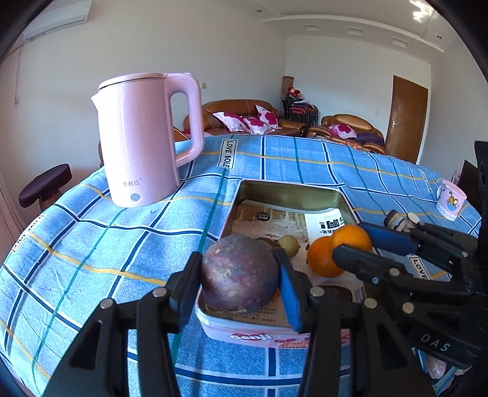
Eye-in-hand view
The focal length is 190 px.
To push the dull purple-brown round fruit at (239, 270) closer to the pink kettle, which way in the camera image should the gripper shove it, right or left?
left
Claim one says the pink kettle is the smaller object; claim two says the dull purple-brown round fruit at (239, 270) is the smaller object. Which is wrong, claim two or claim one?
claim one
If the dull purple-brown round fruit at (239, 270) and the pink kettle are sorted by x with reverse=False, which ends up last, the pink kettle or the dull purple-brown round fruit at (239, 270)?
the dull purple-brown round fruit
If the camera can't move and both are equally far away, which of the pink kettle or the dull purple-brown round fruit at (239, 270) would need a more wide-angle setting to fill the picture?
the pink kettle
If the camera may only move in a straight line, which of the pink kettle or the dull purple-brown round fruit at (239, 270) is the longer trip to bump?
the pink kettle
